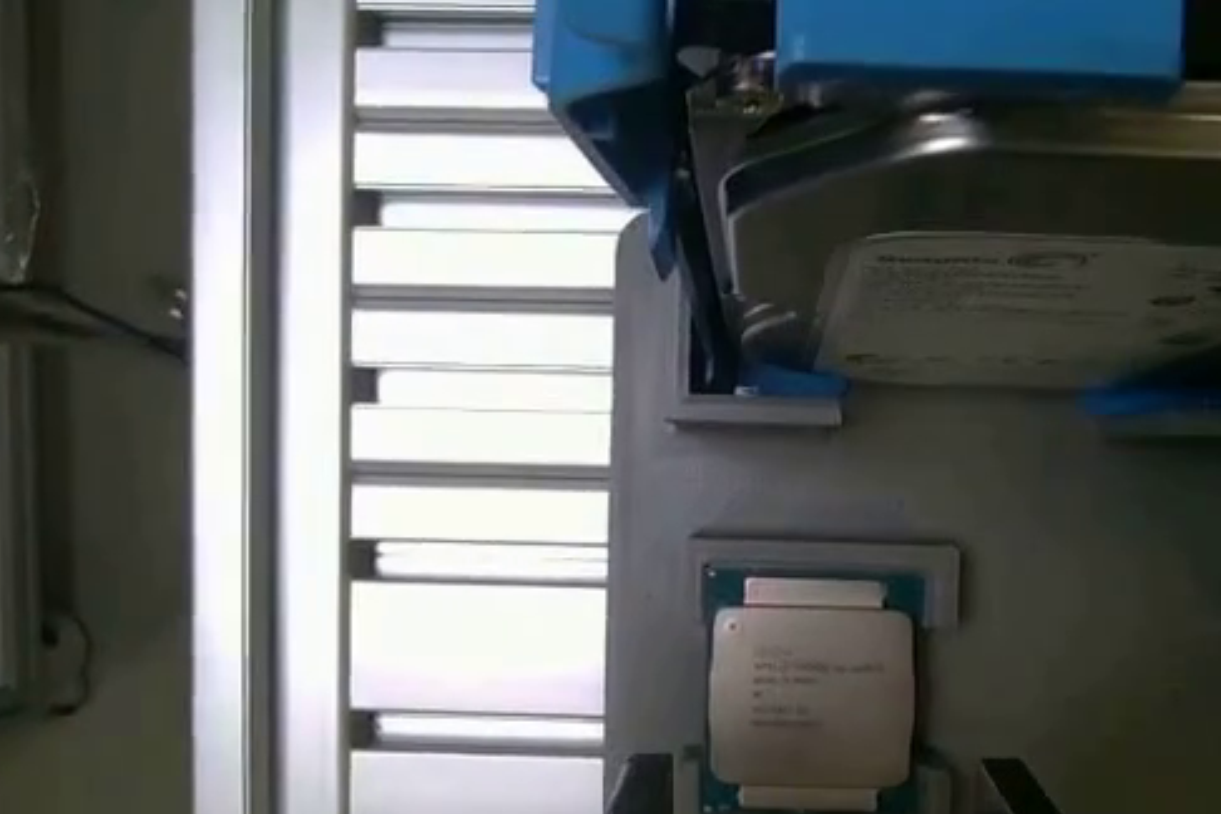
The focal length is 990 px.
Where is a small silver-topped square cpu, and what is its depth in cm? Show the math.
Location: (812, 684)
Edge pixels: (709, 705), (912, 710)
Size in the image = √((912 − 709)² + (710 − 705)²) = 203 px
True size ≈ 4.2 cm
Distance = focal length × true size ÷ size in the image = 990 × 4.2 ÷ 203 = 20.5 cm
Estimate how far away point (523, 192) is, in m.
0.223
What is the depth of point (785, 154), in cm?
8.1
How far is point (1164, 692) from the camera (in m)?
0.216
